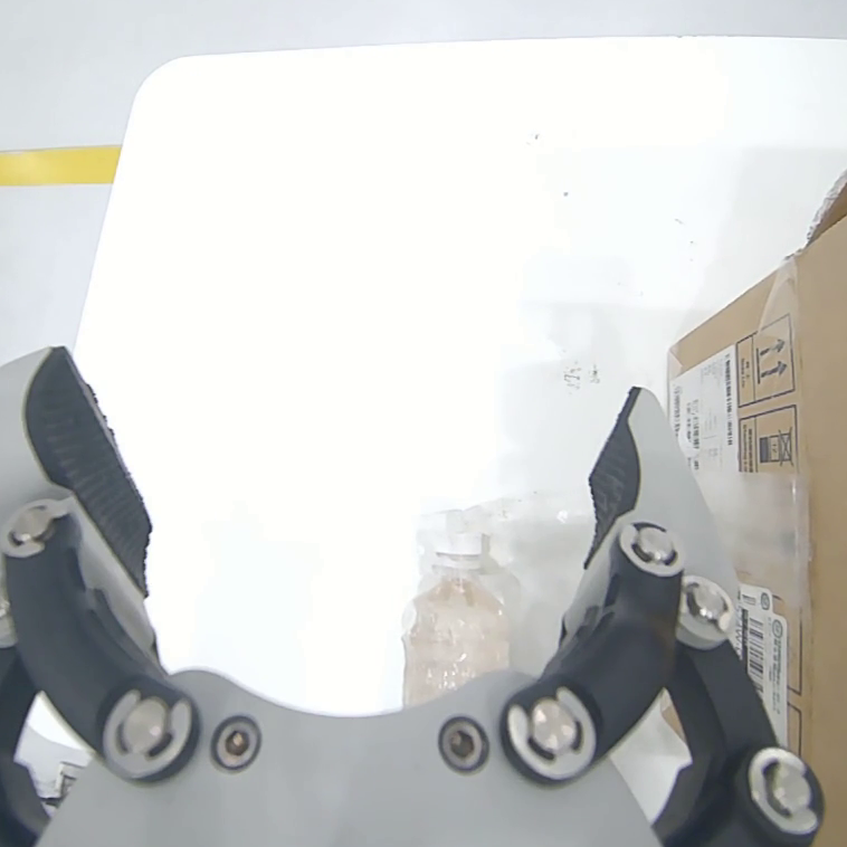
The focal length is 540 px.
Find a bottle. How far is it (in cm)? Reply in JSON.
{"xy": [457, 638], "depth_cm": 32.0}
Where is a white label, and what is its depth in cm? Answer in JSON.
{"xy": [705, 392], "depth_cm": 29.3}
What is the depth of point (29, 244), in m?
1.260
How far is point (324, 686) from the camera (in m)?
0.358
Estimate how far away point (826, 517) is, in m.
0.180
